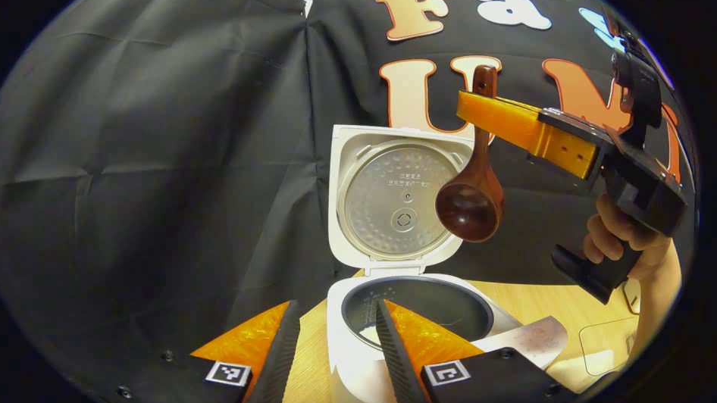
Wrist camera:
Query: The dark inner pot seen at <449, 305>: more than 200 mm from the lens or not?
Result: yes
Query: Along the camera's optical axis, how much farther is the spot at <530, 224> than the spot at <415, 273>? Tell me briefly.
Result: 93 mm more distance.
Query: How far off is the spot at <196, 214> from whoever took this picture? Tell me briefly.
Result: Around 469 mm.
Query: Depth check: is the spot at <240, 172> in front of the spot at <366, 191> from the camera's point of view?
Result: no
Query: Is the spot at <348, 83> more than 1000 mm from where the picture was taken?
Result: no
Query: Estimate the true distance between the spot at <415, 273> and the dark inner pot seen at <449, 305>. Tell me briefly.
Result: approx 88 mm
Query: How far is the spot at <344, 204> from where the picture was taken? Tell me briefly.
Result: I'd estimate 338 mm.
